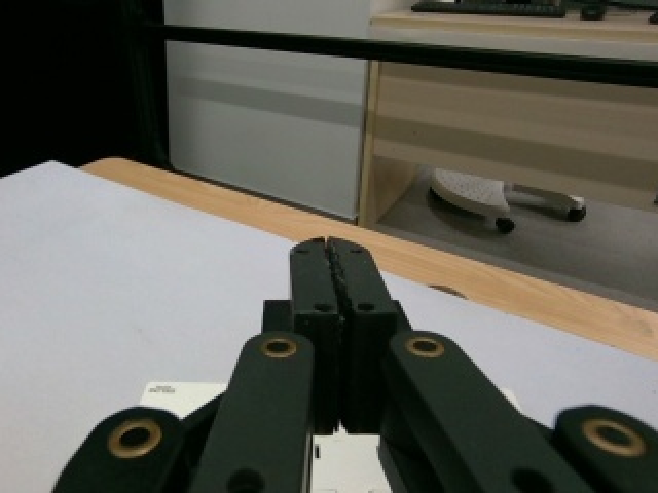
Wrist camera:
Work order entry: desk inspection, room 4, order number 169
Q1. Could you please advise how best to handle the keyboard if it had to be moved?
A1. Lift it gently from both ends and avoid pressing the keys.

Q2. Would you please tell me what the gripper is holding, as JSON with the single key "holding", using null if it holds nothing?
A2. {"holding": null}

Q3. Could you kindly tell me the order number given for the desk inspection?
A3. Order number 169

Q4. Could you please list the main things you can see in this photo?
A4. Black gripper, white-covered table, flat white object, desk, keyboard, chair base

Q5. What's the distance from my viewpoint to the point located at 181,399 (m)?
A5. approx. 0.24m

